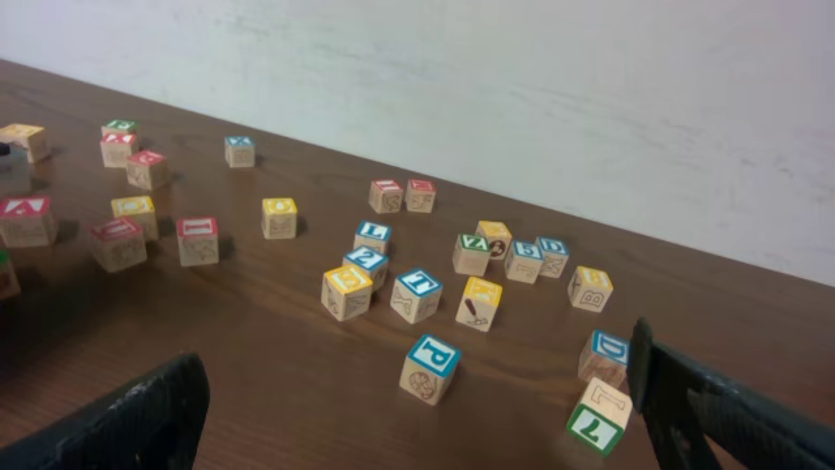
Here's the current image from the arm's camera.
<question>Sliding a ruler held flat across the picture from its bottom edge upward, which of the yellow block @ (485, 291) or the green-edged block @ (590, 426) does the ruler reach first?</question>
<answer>the green-edged block</answer>
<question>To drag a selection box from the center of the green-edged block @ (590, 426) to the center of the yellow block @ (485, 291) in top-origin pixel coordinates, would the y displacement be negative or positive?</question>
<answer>negative</answer>
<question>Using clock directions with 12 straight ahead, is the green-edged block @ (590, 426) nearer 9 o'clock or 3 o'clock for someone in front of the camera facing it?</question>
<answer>9 o'clock</answer>
